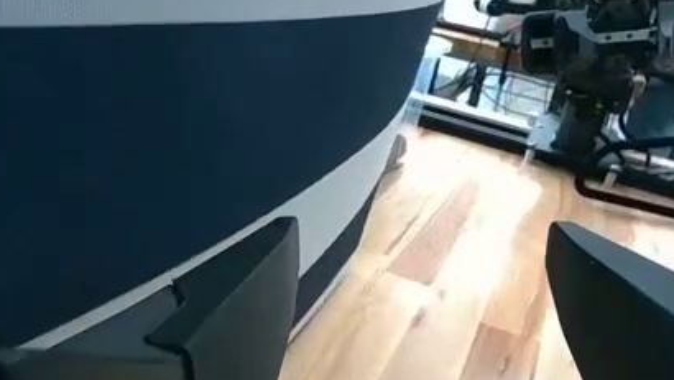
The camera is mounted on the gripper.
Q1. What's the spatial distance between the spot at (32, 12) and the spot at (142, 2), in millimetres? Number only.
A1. 18

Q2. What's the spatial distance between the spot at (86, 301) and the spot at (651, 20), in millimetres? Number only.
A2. 564

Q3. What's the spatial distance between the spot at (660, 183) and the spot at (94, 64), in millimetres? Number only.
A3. 755

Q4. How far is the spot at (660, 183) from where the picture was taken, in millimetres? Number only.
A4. 679

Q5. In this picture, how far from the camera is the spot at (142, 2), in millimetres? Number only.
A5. 91

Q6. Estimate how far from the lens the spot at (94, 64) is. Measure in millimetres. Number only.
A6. 91

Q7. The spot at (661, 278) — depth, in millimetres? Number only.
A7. 75

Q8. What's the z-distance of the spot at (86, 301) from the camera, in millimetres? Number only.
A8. 117

